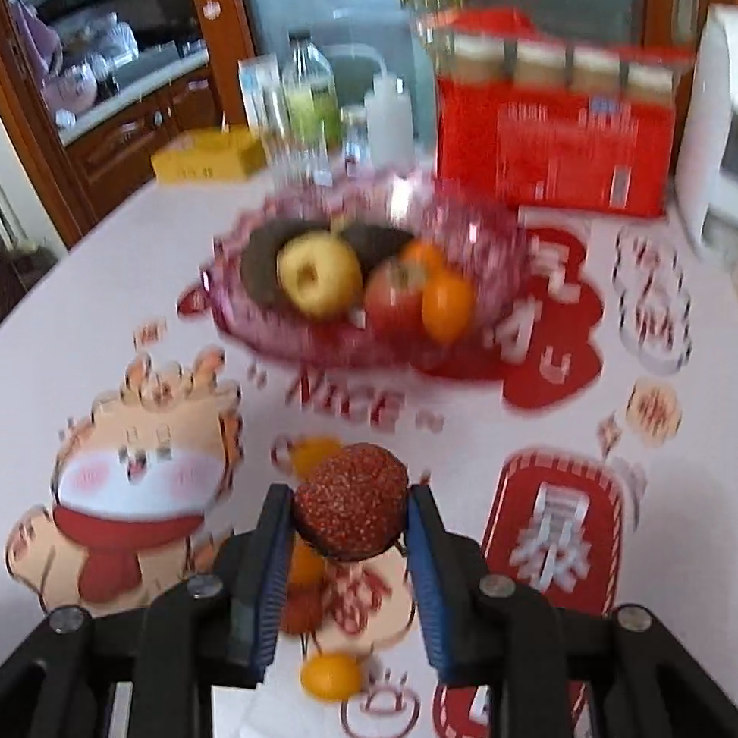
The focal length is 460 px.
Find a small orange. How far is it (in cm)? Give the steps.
Position in the image: (450, 297)
Endpoints: (442, 343), (453, 272)
Span in the image = √((453 − 442)² + (343 − 272)²) = 72 px
Actual span ≈ 4.8 cm
Depth = focal length × actual span / span in the image = 460 × 4.8 / 72 = 30.7 cm
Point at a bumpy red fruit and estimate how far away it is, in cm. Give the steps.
Position in the image: (353, 503)
Endpoints: (317, 547), (397, 459)
Span in the image = √((397 − 317)² + (547 − 459)²) = 119 px
Actual span ≈ 3.0 cm
Depth = focal length × actual span / span in the image = 460 × 3.0 / 119 = 11.6 cm
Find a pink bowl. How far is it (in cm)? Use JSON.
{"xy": [483, 243], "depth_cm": 39.0}
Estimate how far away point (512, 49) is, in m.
0.37
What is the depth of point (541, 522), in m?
0.27
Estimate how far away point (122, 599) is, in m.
0.27
